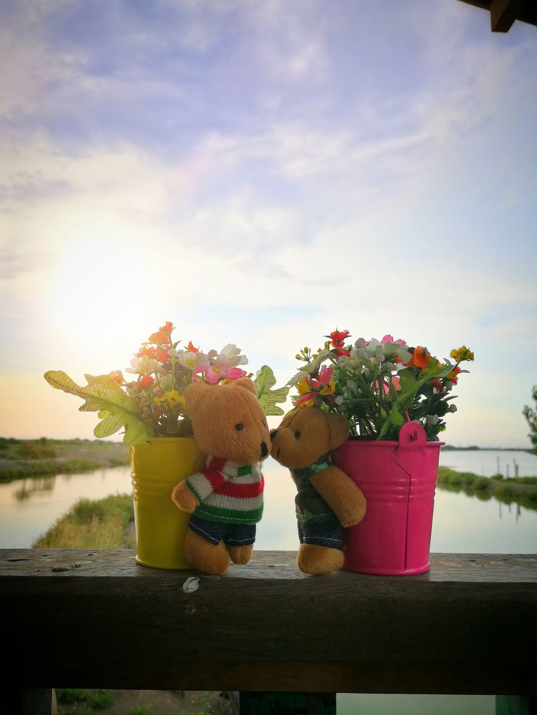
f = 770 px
Can you estimate how long the teddy bear with dark jacket at pixel [318, 485] is in centimeters?
Answer:
10.0cm
Width of the teddy bear with striped sweater at pixel [224, 475] please. Use centimeters.
Answer:
4.9cm
How much is the width of the flower bouquet in yellow bucket at pixel [163, 428] in centimeters?
Answer:
14.8cm
open gripper how much for the pink metal bucket at pixel [391, 502] in centimeters?
Answer:
6.5cm
